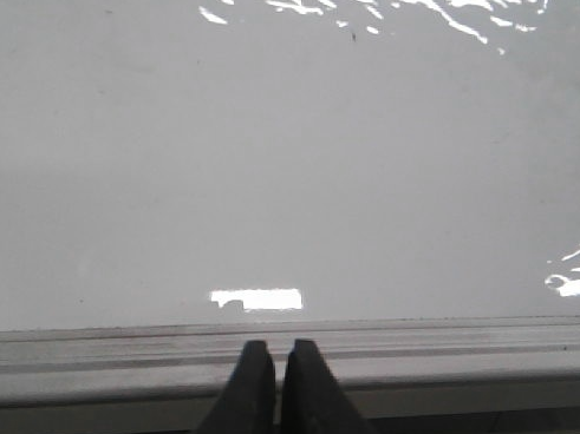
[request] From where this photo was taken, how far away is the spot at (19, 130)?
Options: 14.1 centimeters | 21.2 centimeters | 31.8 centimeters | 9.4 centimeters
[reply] 21.2 centimeters
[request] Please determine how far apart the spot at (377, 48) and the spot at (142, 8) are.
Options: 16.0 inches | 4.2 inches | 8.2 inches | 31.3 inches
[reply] 4.2 inches
